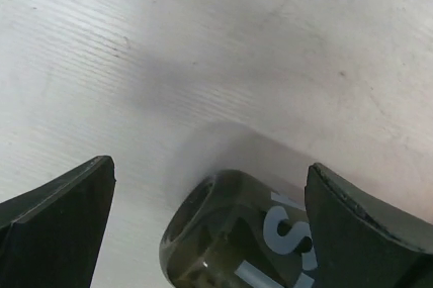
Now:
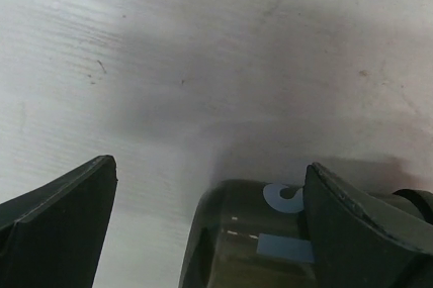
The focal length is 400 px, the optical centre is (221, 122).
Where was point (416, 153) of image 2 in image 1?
[378, 147]
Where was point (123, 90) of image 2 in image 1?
[142, 65]
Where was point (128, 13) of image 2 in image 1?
[158, 0]
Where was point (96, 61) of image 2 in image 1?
[123, 37]
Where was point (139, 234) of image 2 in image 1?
[132, 202]
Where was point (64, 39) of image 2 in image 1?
[99, 15]
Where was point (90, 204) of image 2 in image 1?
on the gripper
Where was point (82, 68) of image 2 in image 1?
[110, 41]
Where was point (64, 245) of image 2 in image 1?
on the gripper
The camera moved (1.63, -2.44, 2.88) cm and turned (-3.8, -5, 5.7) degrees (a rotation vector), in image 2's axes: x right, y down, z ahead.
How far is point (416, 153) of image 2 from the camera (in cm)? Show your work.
Match in image 1: (378, 147)
Lens distortion: small
With the camera's turn undone = (378, 147) rotated by (3.8, 5, -5.7) degrees = (420, 103)
Disparity in y = 103 − 153 = -50 px
Pixels from centre = 103 − 122 = -19 px
Depth = (focal length × move down − pixels from centre × move ahead) ÷ disparity = (400 × (-2.44) − (-19) × 2.88) ÷ (-50) = (-976 − (-54.72)) ÷ (-50) = -921.28 ÷ (-50) = 18.4 cm
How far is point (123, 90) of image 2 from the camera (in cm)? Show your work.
Match in image 1: (142, 65)
Lens distortion: small
With the camera's turn undone = (142, 65) rotated by (3.8, 5, -5.7) degrees = (170, 45)
Disparity in x = 170 − 123 = 47 px
Pixels from centre = 170 − 221 = -51 px
Depth = (focal length × move right − pixels from centre × move ahead) ÷ disparity = (400 × 1.63 − (-51) × 2.88) ÷ 47 = (652 − (-146.88)) ÷ 47 = 798.88 ÷ 47 = 17.0 cm
